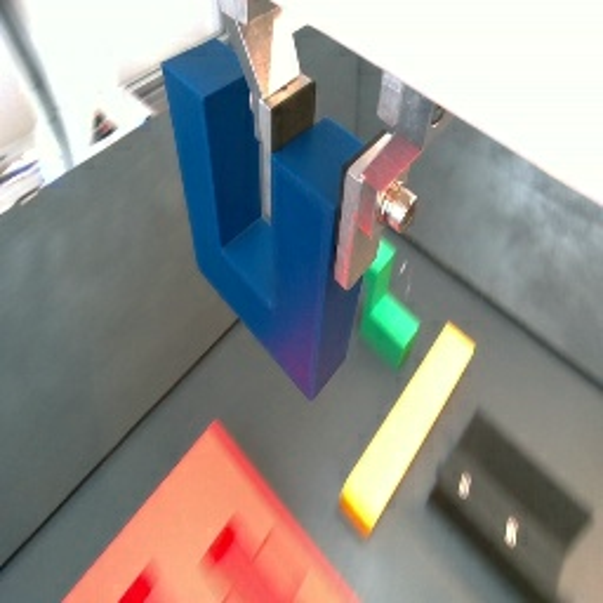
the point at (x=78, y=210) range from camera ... 38 cm.
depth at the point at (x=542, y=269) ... 47 cm.
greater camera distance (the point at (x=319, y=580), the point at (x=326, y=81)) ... The point at (x=326, y=81).
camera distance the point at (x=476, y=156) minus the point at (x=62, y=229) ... 14 cm.
